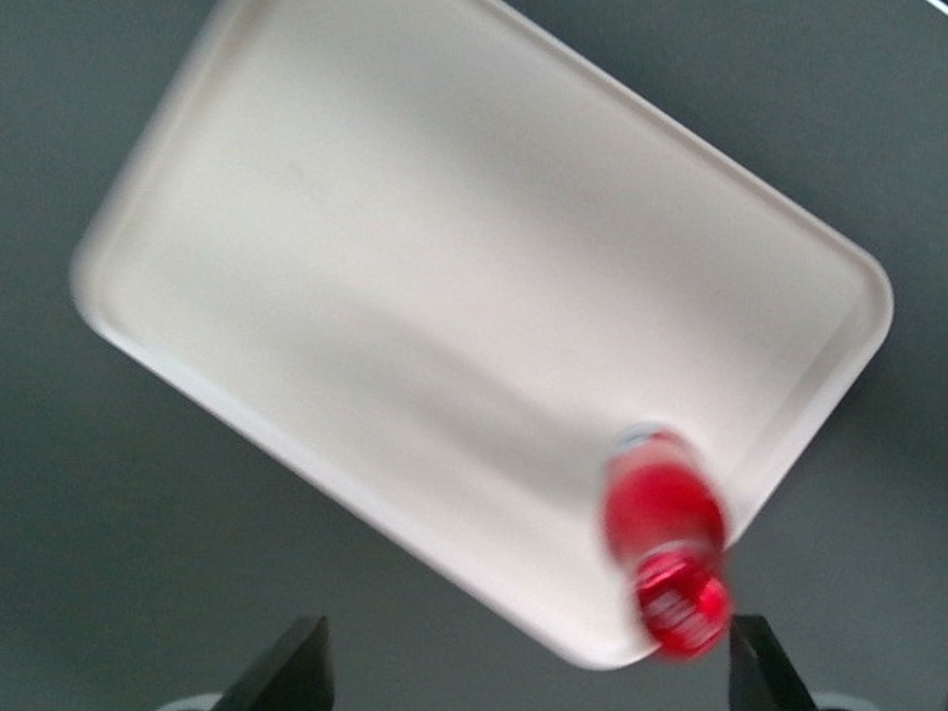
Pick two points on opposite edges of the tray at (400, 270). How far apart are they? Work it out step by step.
Real size ≈ 40.2 cm
Edges: (173, 82), (770, 494)
Apparent size = sqrt((770 - 173)^2 + (494 - 82)^2) = 725 px
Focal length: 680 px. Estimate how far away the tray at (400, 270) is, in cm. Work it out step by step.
Distance = focal length * real size / apparent size = 680 * 40.2 / 725 = 37.7 cm
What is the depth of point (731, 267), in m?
0.36
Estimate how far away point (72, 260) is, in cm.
38.4
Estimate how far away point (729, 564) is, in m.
0.38
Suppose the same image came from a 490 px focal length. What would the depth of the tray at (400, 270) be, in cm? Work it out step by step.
Distance = focal length * real size / apparent size = 490 * 40.2 / 725 = 27.2 cm
